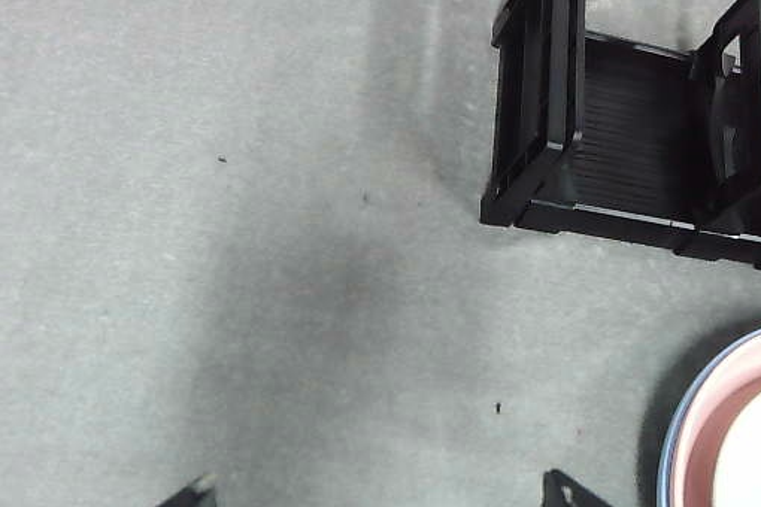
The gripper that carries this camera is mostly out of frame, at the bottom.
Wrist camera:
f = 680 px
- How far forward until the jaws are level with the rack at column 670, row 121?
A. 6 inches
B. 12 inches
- B
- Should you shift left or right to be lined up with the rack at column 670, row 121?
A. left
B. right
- B
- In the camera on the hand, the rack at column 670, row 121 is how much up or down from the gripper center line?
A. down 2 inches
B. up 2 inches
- B
